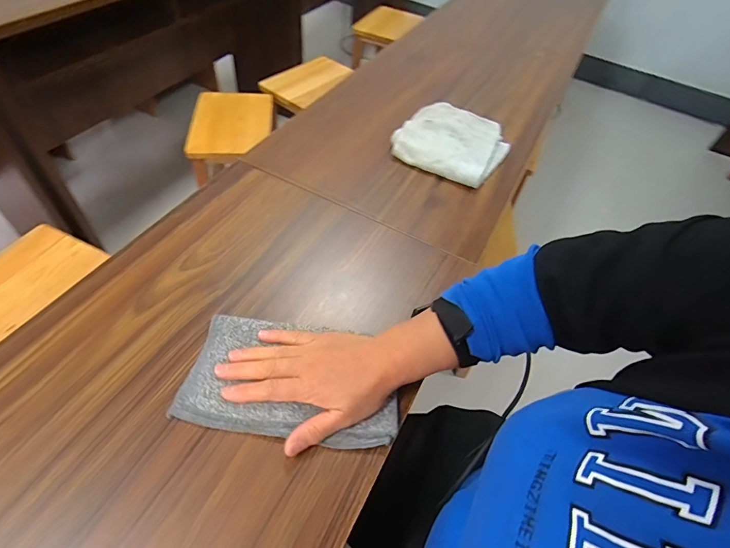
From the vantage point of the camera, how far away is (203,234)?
0.548 m

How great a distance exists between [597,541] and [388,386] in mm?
210

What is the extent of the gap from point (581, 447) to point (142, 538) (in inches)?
13.35

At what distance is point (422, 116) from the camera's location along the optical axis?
74.4 centimetres

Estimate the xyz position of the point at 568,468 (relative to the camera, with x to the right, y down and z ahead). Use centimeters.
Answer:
(11.4, 10.9, 23.3)

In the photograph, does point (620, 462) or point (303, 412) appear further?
point (303, 412)

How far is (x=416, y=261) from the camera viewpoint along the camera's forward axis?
1.777 feet

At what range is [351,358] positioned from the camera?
1.316 feet

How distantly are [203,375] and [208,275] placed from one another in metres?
0.136

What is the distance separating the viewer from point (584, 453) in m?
0.234

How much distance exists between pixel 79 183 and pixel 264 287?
5.676ft

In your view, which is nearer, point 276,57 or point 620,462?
point 620,462

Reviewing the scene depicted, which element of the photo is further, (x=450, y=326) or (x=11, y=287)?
(x=11, y=287)

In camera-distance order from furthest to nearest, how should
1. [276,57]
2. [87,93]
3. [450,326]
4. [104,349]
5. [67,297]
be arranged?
[276,57], [87,93], [67,297], [104,349], [450,326]

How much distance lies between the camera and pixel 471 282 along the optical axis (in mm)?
392

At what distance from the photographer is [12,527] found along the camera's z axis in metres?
0.324

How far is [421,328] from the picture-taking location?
0.397m

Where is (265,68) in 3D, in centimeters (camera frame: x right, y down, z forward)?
(-46.4, -95.0, 189.1)

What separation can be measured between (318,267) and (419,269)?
0.131 meters

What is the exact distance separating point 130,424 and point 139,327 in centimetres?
10.7

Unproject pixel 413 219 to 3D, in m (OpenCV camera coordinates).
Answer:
(0.070, -0.080, 0.595)

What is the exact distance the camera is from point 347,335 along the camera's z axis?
0.431 meters

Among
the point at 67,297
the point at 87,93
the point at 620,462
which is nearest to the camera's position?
the point at 620,462
